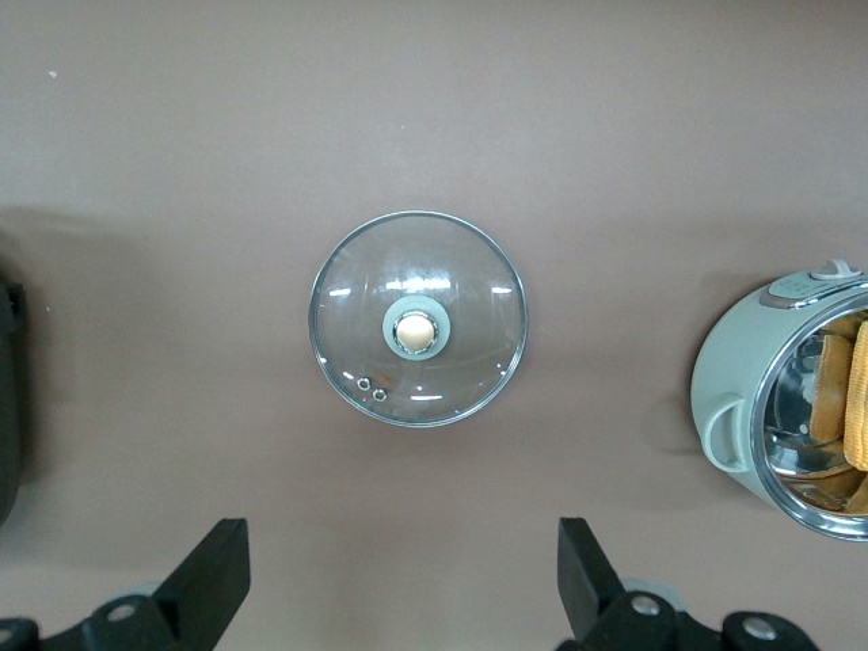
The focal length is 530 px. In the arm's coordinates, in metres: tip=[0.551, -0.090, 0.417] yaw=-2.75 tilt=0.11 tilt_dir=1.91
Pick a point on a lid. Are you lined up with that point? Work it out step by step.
Lid: pixel (417, 318)
Going straight down, the gripper lands at: (430, 320)
Gap right in the picture ≈ -0.014 m
Gap up in the picture ≈ 0.003 m
Picture right, in the arm's axes = (cos(yaw), sin(yaw)) = (cos(-2.75), sin(-2.75)) = (-0.924, -0.382)
Picture up, in the arm's axes = (-sin(yaw), cos(yaw)) = (0.382, -0.924)
Move = gap right · picture right + gap up · picture up = -0.014 · (-0.924, -0.382) + 0.003 · (0.382, -0.924) = (0.014, 0.003) m
New position = tip + move = (0.551, -0.090) + (0.014, 0.003) = (0.565, -0.087) m
Length of the move = √(0.014² + 0.003²) = 0.014 m
Lined up (within 0.02 m)? 0.014 < 0.02, so yes
